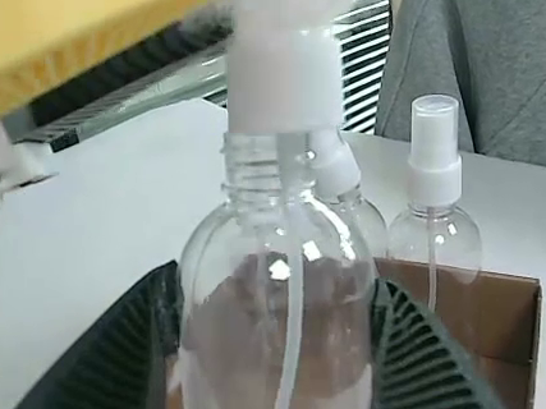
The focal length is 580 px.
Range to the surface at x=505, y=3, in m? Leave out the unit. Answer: 0.431
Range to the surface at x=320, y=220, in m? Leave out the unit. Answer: 0.119
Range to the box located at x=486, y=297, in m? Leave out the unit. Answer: 0.296
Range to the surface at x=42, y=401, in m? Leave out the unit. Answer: 0.086
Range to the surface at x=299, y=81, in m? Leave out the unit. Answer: 0.105
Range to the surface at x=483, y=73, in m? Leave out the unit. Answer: 0.476
